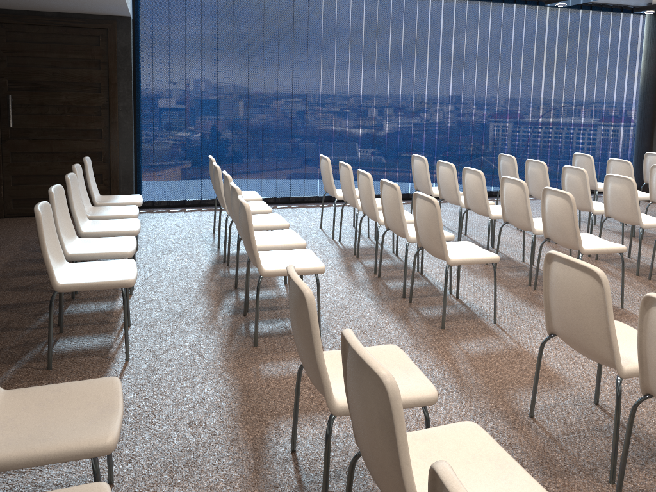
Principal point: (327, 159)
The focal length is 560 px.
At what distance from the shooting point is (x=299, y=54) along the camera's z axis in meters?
7.75

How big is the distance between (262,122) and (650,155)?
211 inches

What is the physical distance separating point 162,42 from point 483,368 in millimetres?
5671

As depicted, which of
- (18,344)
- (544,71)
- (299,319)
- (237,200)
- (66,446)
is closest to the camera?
(66,446)

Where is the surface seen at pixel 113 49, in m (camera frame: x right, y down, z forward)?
(-2.62, -1.34, 6.84)

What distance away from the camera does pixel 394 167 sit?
8393mm

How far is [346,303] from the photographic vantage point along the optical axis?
4.26 m

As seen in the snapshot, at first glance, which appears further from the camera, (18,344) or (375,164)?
(375,164)

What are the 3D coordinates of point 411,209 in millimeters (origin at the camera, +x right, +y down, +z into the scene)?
(1029, 622, 6912)

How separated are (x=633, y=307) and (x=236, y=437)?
10.8 feet

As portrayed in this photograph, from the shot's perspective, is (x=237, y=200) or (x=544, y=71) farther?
(x=544, y=71)

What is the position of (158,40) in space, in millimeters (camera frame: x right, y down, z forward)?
(-2171, -1528, 7194)

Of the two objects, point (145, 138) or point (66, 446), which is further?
point (145, 138)

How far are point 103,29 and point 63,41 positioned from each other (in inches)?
18.8

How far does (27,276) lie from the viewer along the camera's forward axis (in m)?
4.69

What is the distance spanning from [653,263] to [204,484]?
16.3 feet

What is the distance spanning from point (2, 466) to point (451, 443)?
1.37 meters

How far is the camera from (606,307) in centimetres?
229

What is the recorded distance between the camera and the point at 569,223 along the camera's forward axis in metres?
4.23

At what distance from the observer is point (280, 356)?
3378mm

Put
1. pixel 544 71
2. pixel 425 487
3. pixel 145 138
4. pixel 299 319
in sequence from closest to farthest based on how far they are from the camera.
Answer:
pixel 425 487, pixel 299 319, pixel 145 138, pixel 544 71

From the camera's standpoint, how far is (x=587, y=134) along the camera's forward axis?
932 centimetres

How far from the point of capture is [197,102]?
293 inches
